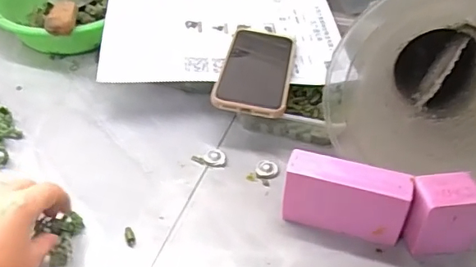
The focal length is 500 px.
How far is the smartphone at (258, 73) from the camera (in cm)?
58.2
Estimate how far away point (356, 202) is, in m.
0.439
